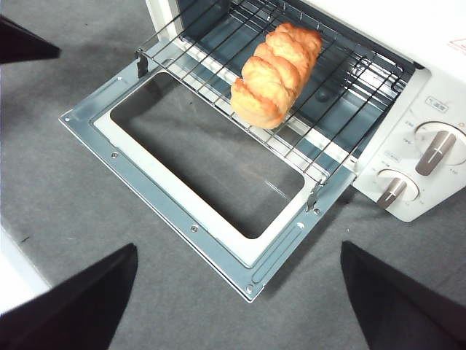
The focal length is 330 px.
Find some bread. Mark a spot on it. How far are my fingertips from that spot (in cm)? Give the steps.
Where the fingertips would meet: at (241, 252), depth ≈ 12.3 cm
Bread: at (275, 74), depth ≈ 29.6 cm
Ahead = object depth − fingertip depth = 29.6 − 12.3 = 17.3 cm
Right of the fingertips ≈ 3.2 cm
Down from the fingertips ≈ -11.9 cm
Total distance = √(ahead² + right² + down²) = √(17.3² + 3.2² + (-11.9)²) = 21.2 cm
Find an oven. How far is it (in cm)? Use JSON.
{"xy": [255, 168], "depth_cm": 39.0}
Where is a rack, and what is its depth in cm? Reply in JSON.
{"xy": [204, 47], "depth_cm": 44.1}
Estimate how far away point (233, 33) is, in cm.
45.0
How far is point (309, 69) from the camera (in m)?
0.304
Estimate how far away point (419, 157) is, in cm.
24.7
